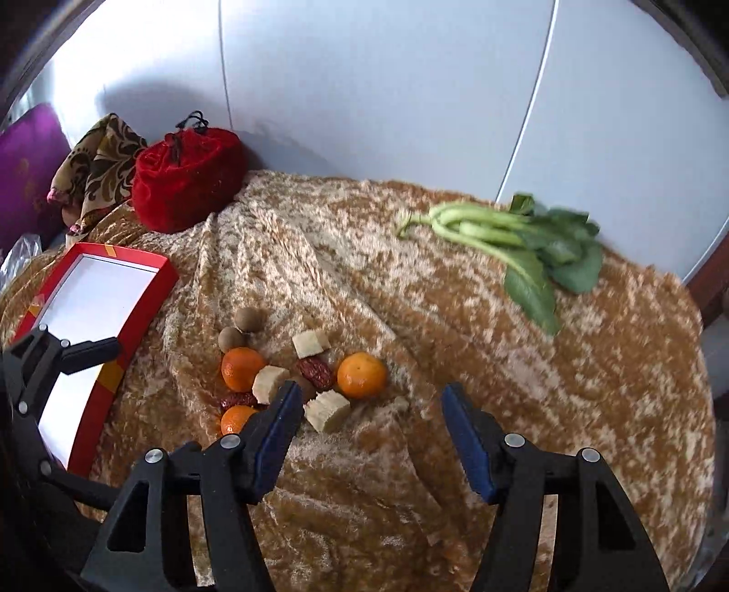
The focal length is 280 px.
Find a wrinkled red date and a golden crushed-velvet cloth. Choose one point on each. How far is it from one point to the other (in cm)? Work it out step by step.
Wrinkled red date: pixel (312, 369), depth ≈ 19.5 cm
Golden crushed-velvet cloth: pixel (370, 506), depth ≈ 14.3 cm
Difference across the image ≈ 9.0 cm
Depth difference = 19.5 - 14.3 = 5.2 cm
Total distance = √(difference across the image² + depth difference²) = √(9.0² + 5.2²) = 10.4 cm
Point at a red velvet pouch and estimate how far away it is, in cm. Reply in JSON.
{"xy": [191, 173], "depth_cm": 24.3}
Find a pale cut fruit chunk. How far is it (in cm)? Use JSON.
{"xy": [325, 412], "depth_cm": 16.6}
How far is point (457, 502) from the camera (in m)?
0.140
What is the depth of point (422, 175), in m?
0.324
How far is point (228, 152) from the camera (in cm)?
27.3
